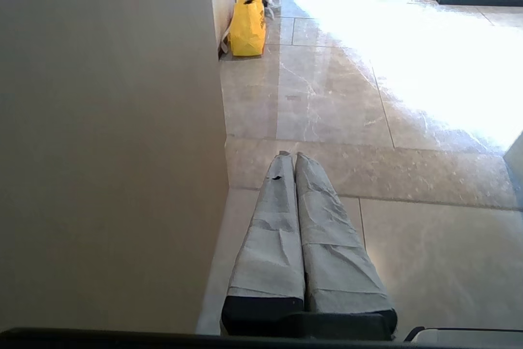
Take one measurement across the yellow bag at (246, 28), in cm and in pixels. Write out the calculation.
Physical size ≈ 18.7 cm
Edges: (229, 28), (265, 28)
Size in pixels = 265 - 229 = 36 px
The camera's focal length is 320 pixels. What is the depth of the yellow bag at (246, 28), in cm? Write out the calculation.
Distance from the camera = focal length * physical size / size in pixels = 320 * 18.7 / 36 = 166.2 cm
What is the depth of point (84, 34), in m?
0.270
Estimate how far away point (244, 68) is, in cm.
157.6
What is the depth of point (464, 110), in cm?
133.3
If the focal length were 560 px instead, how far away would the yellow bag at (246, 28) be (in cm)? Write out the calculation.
Distance from the camera = focal length * physical size / size in pixels = 560 * 18.7 / 36 = 290.9 cm
